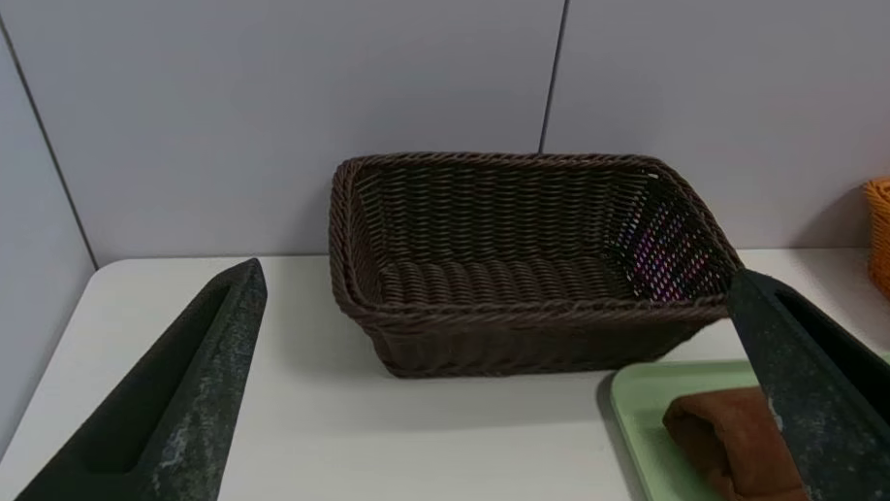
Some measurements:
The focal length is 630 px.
Suppose the robot wants the dark brown towel at pixel [721, 422] to leave its view as fast as possible. Should it rotate the camera right or left? Answer: left
Before grasping, the arm should get the dark brown towel at pixel [721, 422] into the image centre. Should the camera yaw right or left? Answer: right
